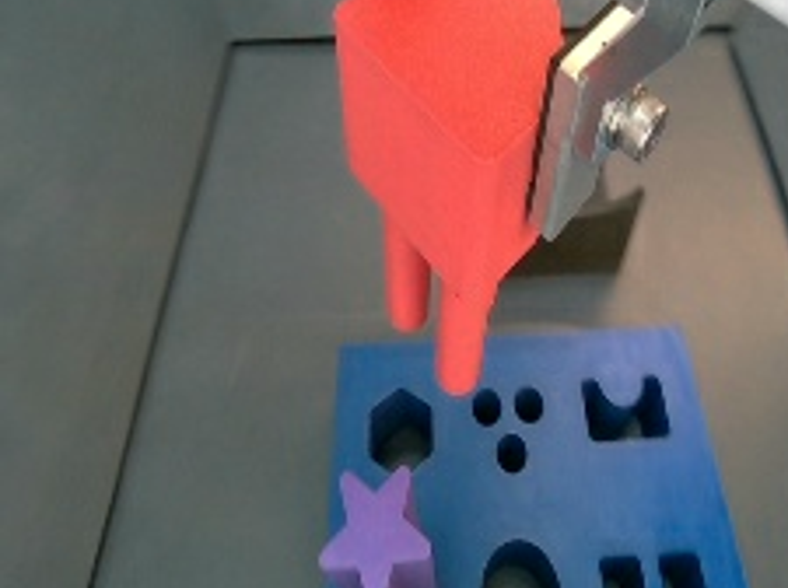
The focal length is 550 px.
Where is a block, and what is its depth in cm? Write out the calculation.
Pixel: (379, 561)
Edge pixels: (331, 578), (429, 550)
Size in pixels = √((429 − 331)² + (578 − 550)²) = 102 px
Actual size ≈ 4.1 cm
Depth = focal length × actual size / size in pixels = 550 × 4.1 / 102 = 22.1 cm
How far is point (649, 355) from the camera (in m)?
0.356
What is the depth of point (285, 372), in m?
0.411
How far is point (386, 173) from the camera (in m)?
0.143
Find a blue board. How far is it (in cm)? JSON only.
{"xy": [583, 463], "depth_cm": 32.5}
